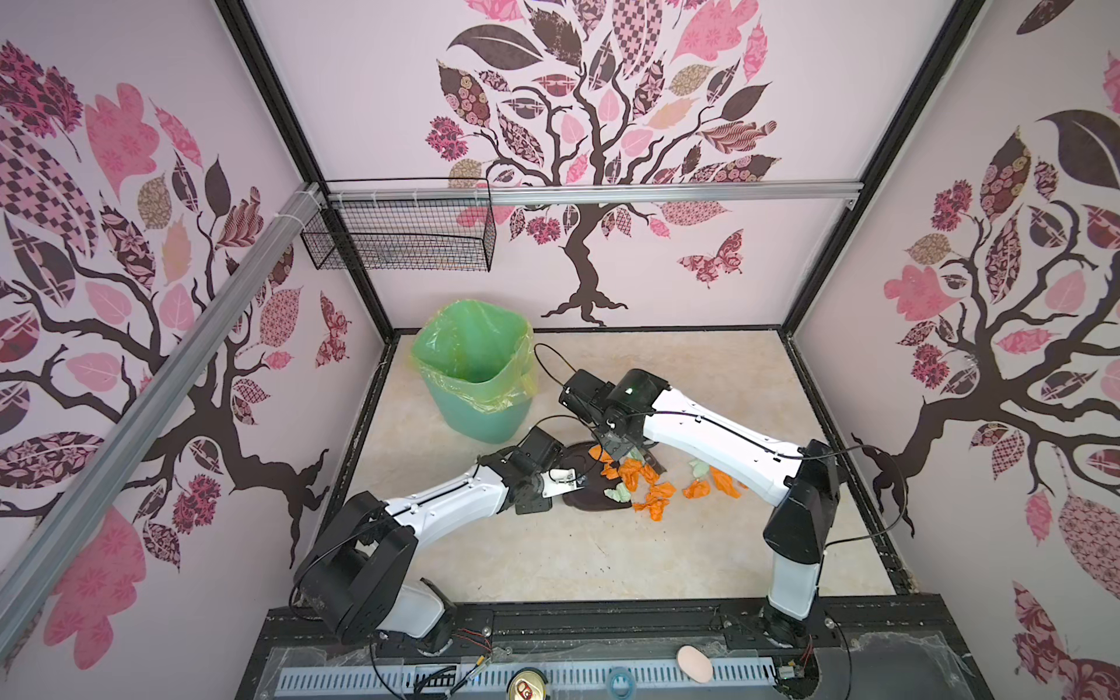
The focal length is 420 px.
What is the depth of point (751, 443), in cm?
49.3
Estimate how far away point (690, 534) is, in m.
0.872
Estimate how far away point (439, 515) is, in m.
0.502
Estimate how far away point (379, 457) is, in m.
0.972
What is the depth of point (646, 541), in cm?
86.2
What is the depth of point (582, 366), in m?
1.146
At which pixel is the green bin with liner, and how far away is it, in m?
(476, 360), 1.075 m
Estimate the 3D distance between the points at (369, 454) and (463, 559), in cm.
34.2
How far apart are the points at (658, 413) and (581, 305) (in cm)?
73.5
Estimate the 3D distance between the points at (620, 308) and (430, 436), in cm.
62.6
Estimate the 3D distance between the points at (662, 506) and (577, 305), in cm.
60.1
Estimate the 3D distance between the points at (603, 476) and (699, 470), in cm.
21.8
